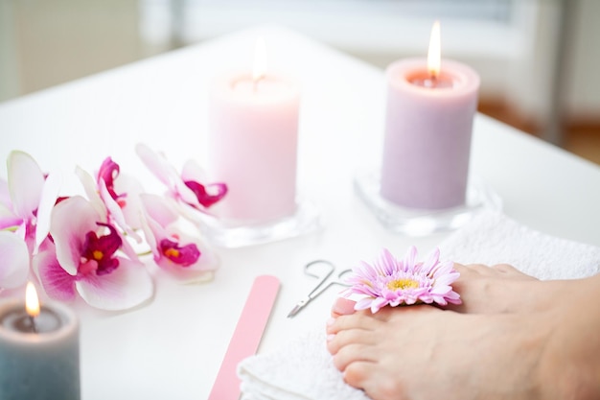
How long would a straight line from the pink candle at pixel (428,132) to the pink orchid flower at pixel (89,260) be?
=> 26.4cm
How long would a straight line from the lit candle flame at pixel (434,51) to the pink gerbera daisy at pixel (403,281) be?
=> 21.6cm
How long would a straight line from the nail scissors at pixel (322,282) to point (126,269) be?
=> 13.3cm
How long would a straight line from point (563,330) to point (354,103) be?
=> 44.0cm
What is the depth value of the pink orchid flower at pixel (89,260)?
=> 103.9cm
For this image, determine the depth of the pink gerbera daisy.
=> 100.6cm
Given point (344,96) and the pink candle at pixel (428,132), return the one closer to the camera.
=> The pink candle at pixel (428,132)
